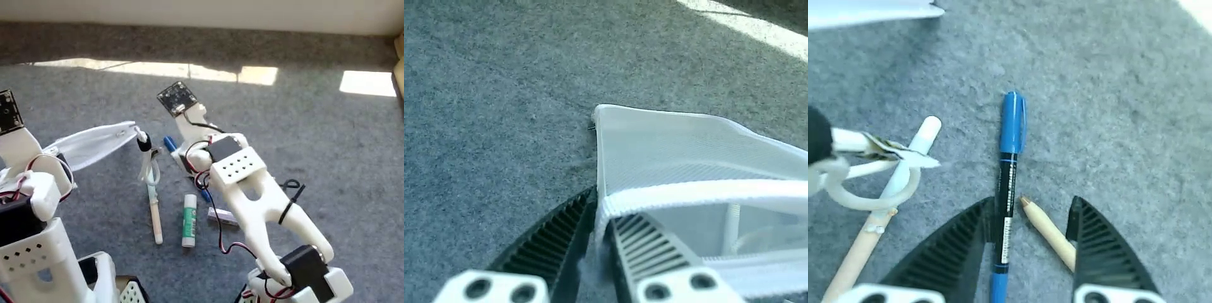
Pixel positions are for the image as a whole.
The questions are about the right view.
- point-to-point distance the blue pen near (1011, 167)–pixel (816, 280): 143mm
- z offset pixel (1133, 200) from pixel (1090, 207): 75mm
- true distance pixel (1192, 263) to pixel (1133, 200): 59mm
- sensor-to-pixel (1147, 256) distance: 194mm
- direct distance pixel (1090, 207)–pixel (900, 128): 136mm
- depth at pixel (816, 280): 178mm
